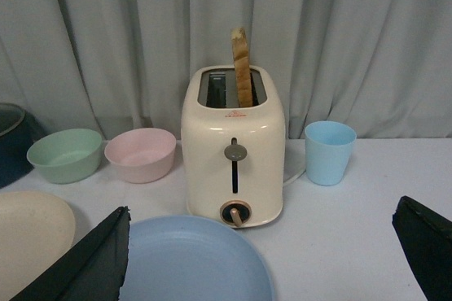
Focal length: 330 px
Horizontal and vertical move so the jaws point at the light blue plate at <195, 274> in centimeters?
Answer: That's 4 cm to the left and 26 cm down.
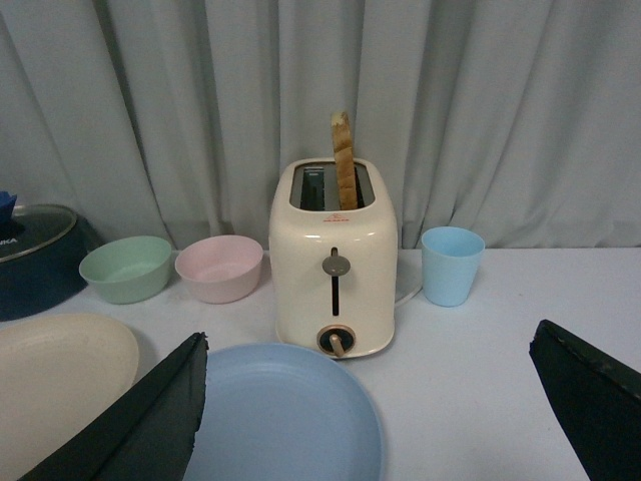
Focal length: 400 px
Horizontal and vertical move so the jaws point at the light blue plate at <287, 415> in centimeters?
Answer: That's 4 cm to the left and 26 cm down.
